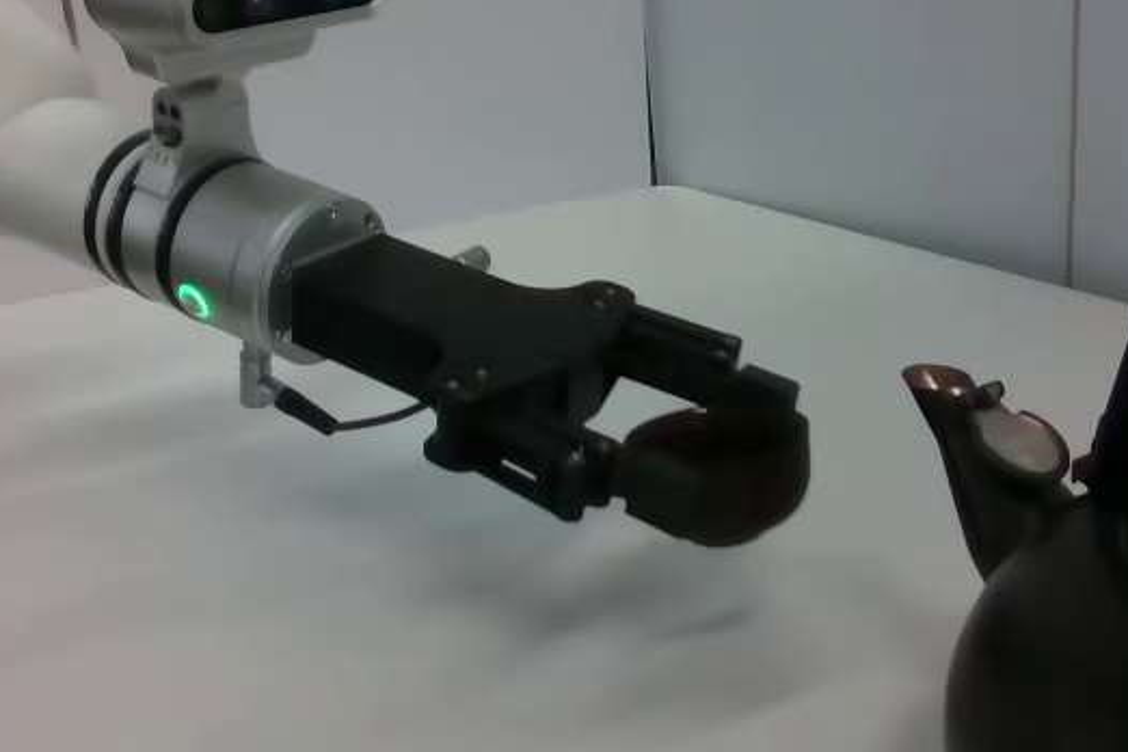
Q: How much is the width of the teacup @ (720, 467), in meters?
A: 0.054 meters
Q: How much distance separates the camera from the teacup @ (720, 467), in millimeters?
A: 329 millimeters
